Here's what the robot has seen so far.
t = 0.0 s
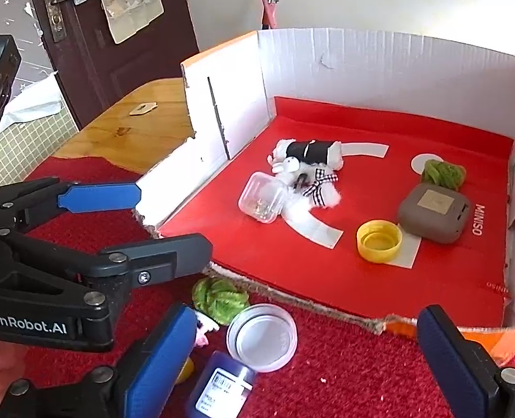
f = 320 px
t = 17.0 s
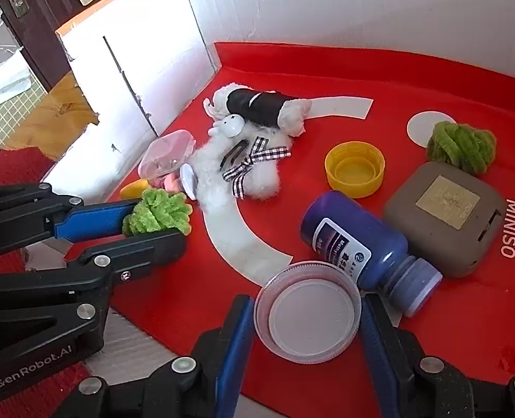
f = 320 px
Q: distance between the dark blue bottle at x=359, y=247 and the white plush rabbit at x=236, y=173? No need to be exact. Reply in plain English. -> Just about 0.08 m.
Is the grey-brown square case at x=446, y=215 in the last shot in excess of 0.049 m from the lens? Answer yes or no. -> yes
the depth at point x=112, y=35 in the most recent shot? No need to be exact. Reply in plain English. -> It's about 0.17 m away.
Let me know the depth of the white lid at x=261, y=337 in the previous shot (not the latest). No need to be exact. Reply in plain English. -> It's about 0.18 m away.
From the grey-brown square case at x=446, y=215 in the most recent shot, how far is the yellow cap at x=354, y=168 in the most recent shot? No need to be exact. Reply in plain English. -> It comes to 0.06 m.
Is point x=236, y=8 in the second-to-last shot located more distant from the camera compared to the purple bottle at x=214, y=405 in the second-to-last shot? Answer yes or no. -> yes
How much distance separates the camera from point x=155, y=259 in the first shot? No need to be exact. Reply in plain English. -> About 0.12 m.
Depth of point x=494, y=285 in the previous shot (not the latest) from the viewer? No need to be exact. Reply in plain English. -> Close to 0.16 m.
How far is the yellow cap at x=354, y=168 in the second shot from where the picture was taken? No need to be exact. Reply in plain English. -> It's roughly 0.16 m from the lens.
